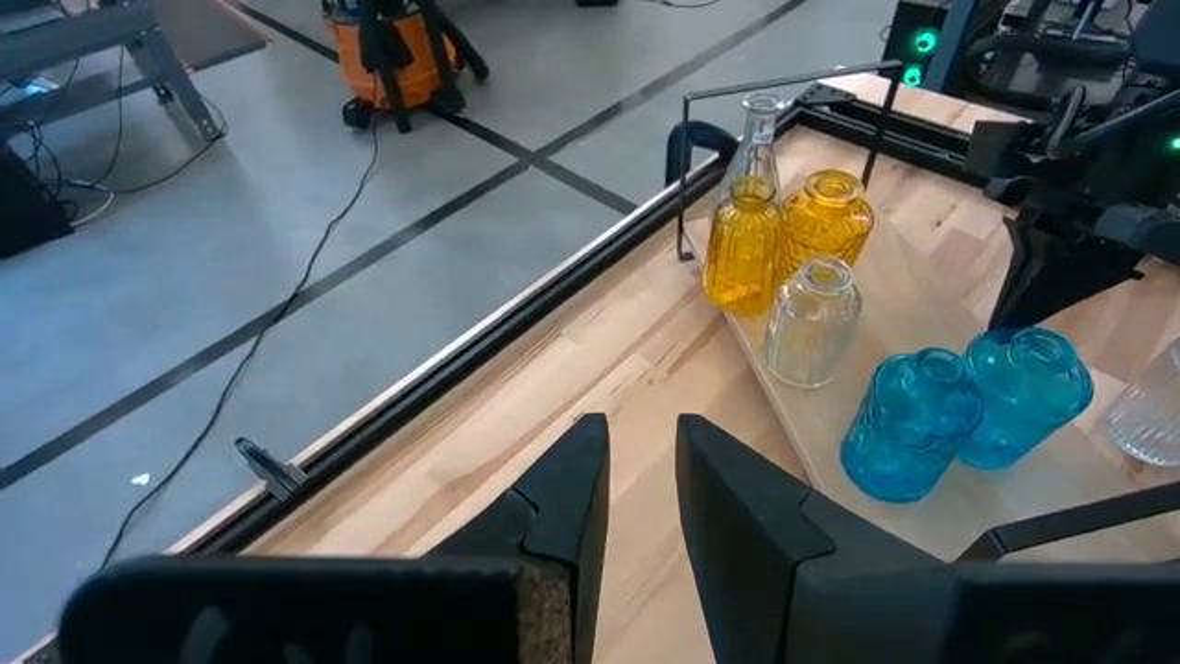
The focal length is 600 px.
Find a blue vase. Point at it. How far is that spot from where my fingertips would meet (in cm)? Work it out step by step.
Where the fingertips would meet: pixel (649, 441), depth ≈ 11.0 cm
Blue vase: pixel (919, 414), depth ≈ 33.9 cm
Forward = object depth - fingertip depth = 33.9 - 11.0 = 22.9 cm
Right of the fingertips ≈ 17.5 cm
Down from the fingertips ≈ 2.5 cm
Total distance = sqrt(forward^2 + right^2 + down^2) = sqrt(22.9^2 + 17.5^2 + 2.5^2) = 28.9 cm
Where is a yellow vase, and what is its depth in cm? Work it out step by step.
Pixel: (825, 209)
Edge pixels: (786, 226), (871, 211)
Span in pixels = sqrt((871 - 786)^2 + (226 - 211)^2) = 86 px
Actual span ≈ 6.6 cm
Depth = focal length * actual span / span in pixels = 600 * 6.6 / 86 = 46.0 cm
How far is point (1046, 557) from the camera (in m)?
0.36
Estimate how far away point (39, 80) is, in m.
2.38
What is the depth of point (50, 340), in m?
1.83
